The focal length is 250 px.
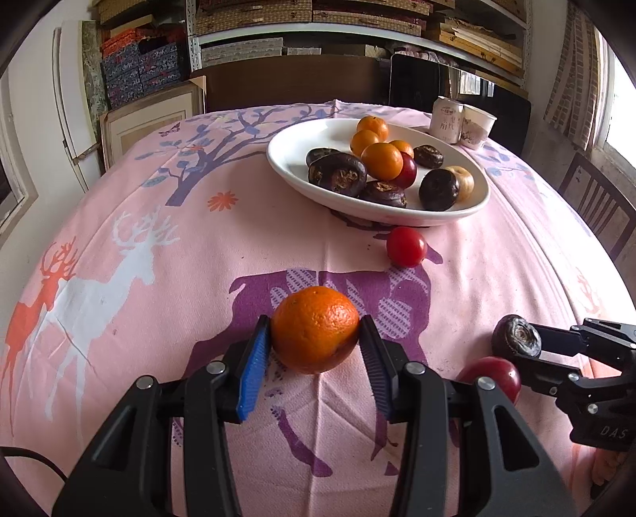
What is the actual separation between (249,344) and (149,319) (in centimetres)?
10.1

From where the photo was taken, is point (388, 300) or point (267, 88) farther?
point (267, 88)

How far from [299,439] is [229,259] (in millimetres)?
133

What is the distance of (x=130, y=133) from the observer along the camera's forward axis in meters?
0.840

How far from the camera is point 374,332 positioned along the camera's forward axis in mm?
101

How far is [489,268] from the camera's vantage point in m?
0.176

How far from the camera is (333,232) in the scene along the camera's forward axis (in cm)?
20.0

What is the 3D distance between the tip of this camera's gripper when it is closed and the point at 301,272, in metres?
0.051

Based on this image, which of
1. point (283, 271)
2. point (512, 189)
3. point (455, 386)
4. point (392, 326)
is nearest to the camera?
point (455, 386)

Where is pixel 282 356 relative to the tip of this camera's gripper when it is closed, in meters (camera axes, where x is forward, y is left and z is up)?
(-0.025, 0.014, -0.008)

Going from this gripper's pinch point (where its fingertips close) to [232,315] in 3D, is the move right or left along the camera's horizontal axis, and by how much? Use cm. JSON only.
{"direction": "left", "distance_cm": 5.2}

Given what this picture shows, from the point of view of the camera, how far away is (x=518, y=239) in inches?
7.86

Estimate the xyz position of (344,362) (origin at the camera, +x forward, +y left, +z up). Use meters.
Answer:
(0.128, -0.017, -0.057)

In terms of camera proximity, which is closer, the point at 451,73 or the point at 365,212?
the point at 365,212

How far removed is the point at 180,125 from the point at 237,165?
334 mm

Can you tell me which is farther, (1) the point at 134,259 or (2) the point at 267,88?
(2) the point at 267,88

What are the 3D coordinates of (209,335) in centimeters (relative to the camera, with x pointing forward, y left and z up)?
(13.7, 6.5, -4.5)

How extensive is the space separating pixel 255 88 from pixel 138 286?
110.1 centimetres

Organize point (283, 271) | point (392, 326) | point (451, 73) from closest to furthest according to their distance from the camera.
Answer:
point (392, 326)
point (283, 271)
point (451, 73)

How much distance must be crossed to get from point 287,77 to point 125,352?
46.06 inches

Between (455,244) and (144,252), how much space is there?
0.915 ft

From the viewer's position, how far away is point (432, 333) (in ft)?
0.458

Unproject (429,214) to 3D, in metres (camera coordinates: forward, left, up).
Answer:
(0.161, -0.083, 0.034)

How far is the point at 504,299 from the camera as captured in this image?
0.503 ft

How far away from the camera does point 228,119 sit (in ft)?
1.424

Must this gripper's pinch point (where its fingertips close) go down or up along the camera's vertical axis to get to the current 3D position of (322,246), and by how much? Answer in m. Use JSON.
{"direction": "up", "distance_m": 0.047}

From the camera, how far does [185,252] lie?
18.2 centimetres
